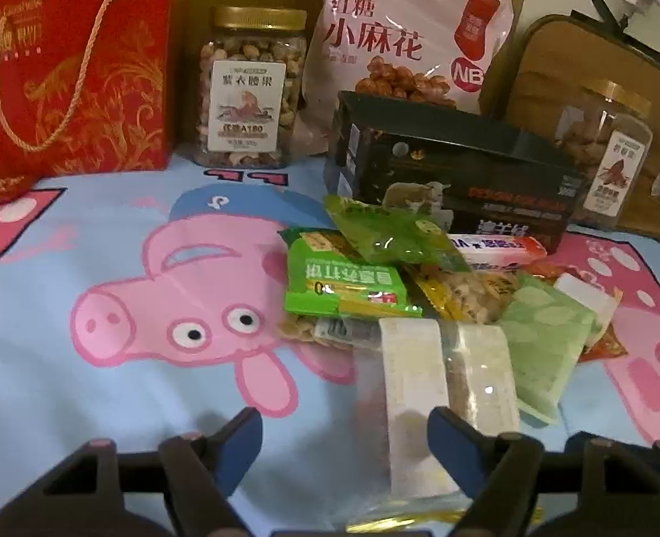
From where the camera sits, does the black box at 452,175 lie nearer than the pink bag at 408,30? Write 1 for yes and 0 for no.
1
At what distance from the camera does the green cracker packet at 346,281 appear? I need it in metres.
Around 0.214 m.
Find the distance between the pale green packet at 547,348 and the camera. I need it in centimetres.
Around 19.8 cm.
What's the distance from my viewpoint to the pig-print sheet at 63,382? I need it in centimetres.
Around 16.7 cm.
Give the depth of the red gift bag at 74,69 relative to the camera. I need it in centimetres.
Around 27.4 cm.
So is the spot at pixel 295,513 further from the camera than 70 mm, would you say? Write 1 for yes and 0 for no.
1
